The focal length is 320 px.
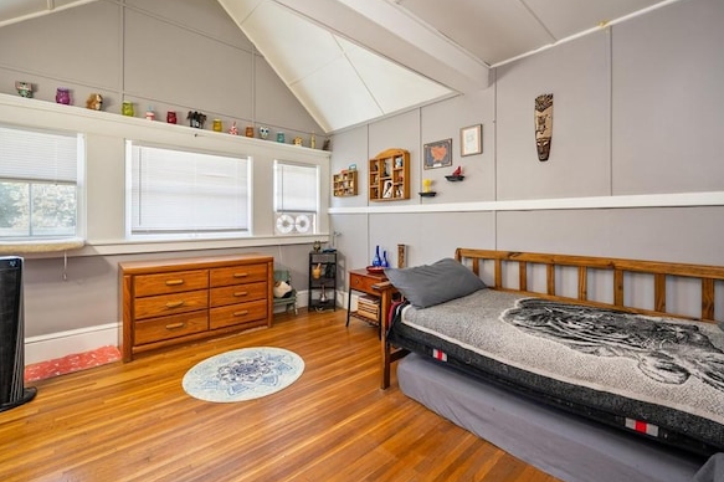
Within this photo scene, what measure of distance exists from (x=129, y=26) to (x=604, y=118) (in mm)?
4255

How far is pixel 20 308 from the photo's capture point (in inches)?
87.7

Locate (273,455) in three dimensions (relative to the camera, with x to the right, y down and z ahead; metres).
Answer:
(-0.46, 1.13, 1.73)

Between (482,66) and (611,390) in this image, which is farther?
(482,66)

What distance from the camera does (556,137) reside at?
2418 mm

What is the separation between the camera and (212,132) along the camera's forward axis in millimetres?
3584

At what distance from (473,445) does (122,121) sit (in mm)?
3919

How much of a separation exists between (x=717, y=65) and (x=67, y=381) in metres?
4.87

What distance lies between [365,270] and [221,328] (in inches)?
63.4

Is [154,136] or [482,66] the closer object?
[482,66]

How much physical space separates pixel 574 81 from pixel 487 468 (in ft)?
8.69

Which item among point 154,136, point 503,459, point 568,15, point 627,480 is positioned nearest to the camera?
point 627,480

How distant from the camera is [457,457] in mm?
1682

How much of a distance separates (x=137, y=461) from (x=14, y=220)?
2385mm

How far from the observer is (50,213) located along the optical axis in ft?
9.46

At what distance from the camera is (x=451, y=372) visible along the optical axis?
6.97 ft

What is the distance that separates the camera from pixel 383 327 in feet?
7.81

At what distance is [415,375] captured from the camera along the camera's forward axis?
2.19 metres

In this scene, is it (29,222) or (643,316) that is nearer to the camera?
(643,316)

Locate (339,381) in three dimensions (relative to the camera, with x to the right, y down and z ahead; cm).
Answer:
(-16, 107, 247)

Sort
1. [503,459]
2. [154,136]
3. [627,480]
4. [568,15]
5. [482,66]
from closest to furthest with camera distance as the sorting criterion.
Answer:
[627,480] < [503,459] < [568,15] < [482,66] < [154,136]

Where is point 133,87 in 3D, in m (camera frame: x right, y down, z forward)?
(-2.23, -1.51, 3.17)

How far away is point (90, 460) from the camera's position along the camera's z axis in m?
1.72
